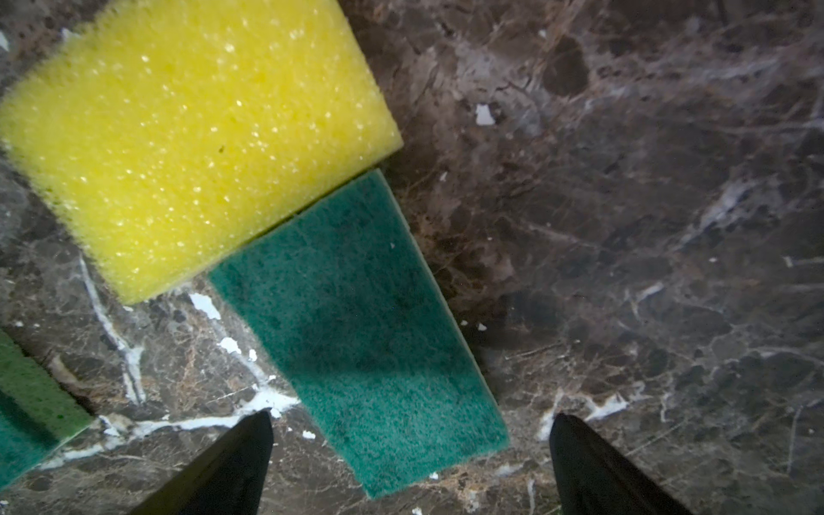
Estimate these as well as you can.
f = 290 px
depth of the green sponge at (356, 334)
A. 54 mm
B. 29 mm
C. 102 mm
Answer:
C.
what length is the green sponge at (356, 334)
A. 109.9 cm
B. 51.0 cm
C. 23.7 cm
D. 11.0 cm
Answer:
D.
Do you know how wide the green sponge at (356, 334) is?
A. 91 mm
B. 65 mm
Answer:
B.
